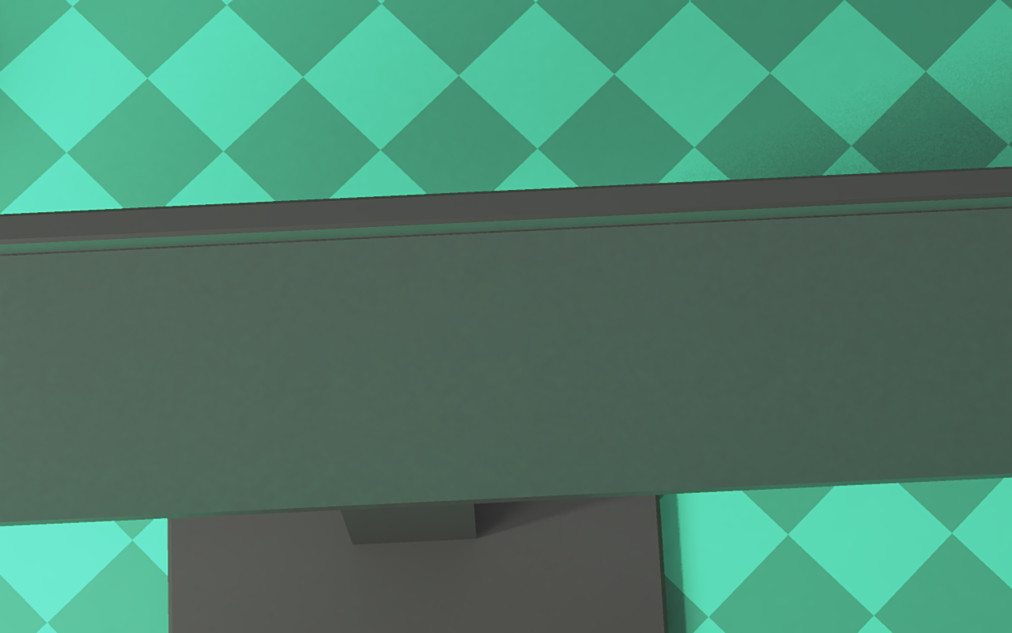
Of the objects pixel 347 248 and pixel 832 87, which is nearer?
pixel 347 248

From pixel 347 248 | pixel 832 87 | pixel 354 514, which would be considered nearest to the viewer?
pixel 347 248

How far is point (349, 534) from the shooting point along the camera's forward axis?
3.584 feet

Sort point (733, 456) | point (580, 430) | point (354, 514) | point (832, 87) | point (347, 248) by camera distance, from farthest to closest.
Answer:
point (832, 87) → point (354, 514) → point (733, 456) → point (580, 430) → point (347, 248)

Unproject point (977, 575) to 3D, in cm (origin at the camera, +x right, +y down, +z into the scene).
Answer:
(21.0, 11.6, 109.7)

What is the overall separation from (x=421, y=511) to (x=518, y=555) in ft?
0.265

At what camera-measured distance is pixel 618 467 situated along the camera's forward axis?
0.907 m

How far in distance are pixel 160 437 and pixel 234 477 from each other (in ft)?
0.236

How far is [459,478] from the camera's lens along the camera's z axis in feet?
2.994

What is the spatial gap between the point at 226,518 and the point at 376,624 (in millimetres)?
82

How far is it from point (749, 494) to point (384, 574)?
168 millimetres

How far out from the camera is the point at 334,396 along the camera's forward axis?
779 millimetres

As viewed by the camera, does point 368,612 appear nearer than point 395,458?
No

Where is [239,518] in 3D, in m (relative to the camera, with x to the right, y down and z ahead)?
(-0.119, 0.090, 1.094)

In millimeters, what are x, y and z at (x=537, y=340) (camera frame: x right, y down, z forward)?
(9, 7, 725)

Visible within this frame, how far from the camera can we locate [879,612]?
1093 millimetres

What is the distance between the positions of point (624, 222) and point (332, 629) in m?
0.501

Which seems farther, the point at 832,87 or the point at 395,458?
the point at 832,87

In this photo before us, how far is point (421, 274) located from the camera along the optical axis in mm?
652

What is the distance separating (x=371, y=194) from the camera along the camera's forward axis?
1.145 meters

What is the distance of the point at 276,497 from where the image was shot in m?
0.930

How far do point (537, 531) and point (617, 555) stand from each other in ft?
0.123

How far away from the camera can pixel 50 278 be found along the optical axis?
0.639 m
